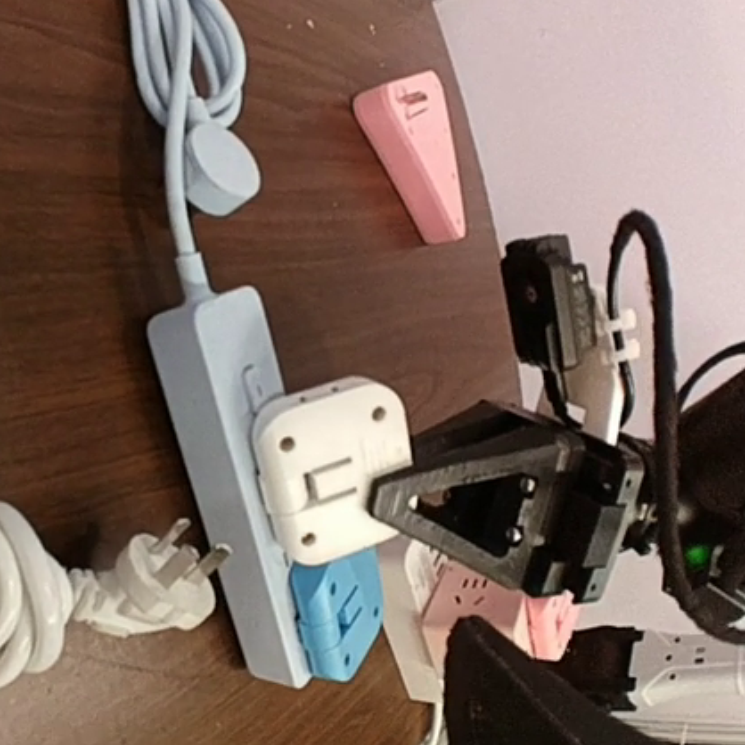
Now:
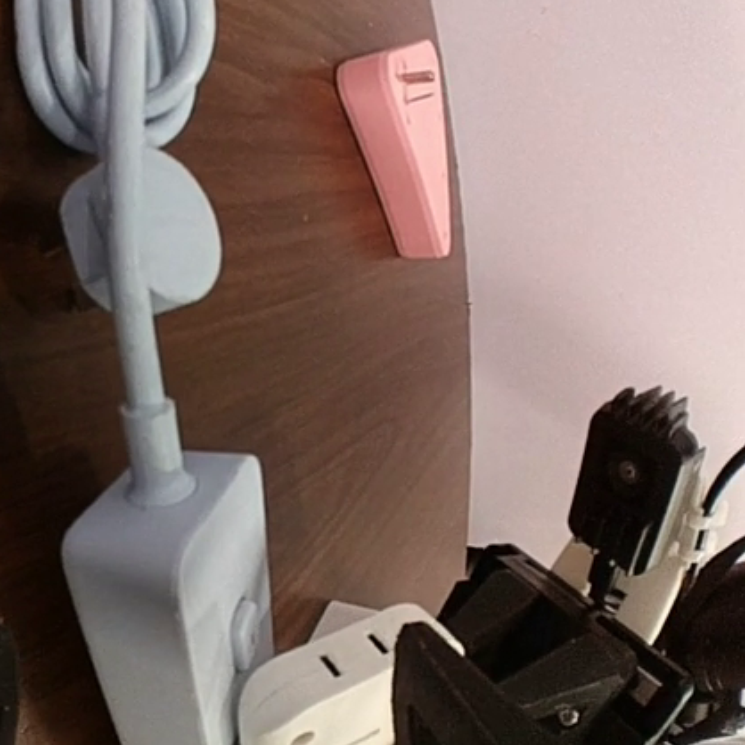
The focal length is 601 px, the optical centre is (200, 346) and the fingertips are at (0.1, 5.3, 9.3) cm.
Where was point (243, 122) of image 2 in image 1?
[282, 138]
